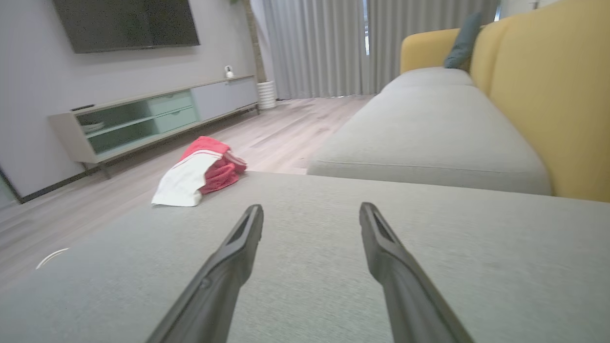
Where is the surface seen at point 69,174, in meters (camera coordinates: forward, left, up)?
(1.823, 1.826, -0.021)

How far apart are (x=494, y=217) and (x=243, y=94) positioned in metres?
3.101

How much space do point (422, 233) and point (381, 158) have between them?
344mm

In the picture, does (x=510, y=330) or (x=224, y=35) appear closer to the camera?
(x=510, y=330)

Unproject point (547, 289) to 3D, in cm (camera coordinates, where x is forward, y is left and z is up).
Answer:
(18.4, -20.5, -9.9)

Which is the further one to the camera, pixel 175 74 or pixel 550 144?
pixel 175 74

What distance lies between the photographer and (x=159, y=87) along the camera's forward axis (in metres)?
2.440

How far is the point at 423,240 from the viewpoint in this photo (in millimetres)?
258

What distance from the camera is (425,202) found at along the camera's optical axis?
333 millimetres

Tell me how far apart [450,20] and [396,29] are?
0.622m

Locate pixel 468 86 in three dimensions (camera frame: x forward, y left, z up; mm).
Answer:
(1251, -844, 438)

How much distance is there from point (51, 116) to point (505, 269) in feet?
8.273

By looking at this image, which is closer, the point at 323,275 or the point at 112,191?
the point at 323,275

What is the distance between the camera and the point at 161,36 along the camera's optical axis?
235.3cm

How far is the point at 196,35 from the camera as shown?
105.96 inches

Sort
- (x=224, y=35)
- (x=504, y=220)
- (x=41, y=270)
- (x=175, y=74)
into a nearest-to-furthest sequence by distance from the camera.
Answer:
(x=504, y=220) → (x=41, y=270) → (x=175, y=74) → (x=224, y=35)

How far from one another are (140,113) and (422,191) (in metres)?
2.377

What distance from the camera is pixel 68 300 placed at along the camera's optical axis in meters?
0.270

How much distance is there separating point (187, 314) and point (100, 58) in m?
2.685

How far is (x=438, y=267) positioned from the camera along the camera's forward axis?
0.222 metres

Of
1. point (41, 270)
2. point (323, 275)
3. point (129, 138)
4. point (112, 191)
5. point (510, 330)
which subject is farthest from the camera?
point (129, 138)

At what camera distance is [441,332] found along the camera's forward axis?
0.051 meters

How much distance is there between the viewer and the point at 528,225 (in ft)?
0.853
